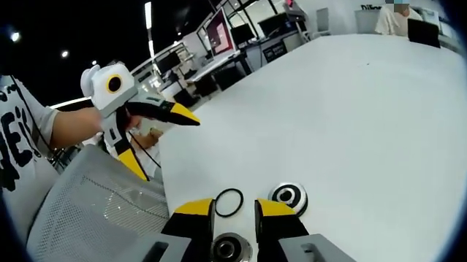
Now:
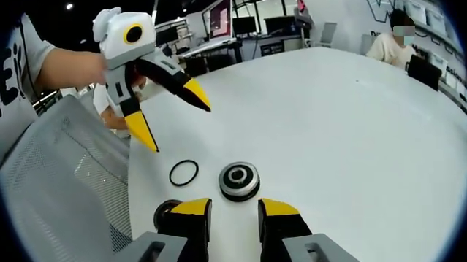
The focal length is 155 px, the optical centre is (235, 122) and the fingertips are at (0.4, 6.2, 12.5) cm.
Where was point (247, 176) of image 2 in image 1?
[295, 196]
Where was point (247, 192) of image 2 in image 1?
[299, 210]
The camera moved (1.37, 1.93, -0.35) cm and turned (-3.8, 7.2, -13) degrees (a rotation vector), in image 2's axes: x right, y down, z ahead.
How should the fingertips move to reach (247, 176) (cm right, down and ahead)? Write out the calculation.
Match in image 1: (295, 196)
Lens distortion: too large to triangulate
Depth: about 14.8 cm
Right of the camera: about 1.2 cm
Down from the camera: about 5.4 cm
From the fingertips = (right, down, depth) - fingertips = (1.2, 5.4, 14.8) - (0.4, 6.2, 12.5) = (0.8, -0.8, 2.3) cm
Between the fingers? no
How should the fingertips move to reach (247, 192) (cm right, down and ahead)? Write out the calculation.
Match in image 1: (299, 210)
Lens distortion: too large to triangulate
Depth: about 13.9 cm
Right of the camera: about 1.2 cm
Down from the camera: about 6.7 cm
From the fingertips = (right, down, depth) - fingertips = (1.2, 6.7, 13.9) - (0.4, 6.2, 12.5) = (0.8, 0.5, 1.4) cm
Between the fingers? maybe
